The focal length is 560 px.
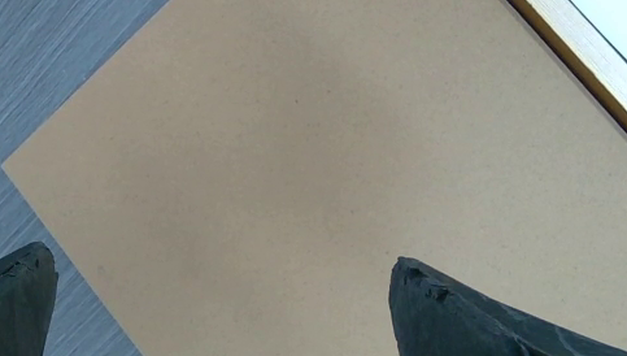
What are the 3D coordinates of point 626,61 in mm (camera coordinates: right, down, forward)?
(166, -62, 329)

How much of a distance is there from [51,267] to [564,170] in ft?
0.93

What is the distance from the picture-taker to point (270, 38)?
1.122ft

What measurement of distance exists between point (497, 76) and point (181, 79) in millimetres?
186

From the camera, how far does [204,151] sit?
1.137 feet

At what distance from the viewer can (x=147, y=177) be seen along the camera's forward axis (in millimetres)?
350

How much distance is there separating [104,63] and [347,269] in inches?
8.01

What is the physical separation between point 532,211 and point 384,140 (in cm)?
9.0

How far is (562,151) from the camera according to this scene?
1.085ft

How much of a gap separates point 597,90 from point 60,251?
1.106 feet

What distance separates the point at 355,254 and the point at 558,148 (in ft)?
0.41

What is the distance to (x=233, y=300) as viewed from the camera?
1.140 ft

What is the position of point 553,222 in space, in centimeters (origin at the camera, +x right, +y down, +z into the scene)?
(13.2, 2.5, 33.2)

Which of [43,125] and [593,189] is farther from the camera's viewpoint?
[43,125]

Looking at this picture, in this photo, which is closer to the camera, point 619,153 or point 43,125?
point 619,153

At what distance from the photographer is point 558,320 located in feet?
1.09

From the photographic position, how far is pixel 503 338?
0.302 ft

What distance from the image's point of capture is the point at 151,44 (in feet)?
1.14

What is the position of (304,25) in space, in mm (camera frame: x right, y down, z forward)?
(-7, -91, 340)

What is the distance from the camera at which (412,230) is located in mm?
338
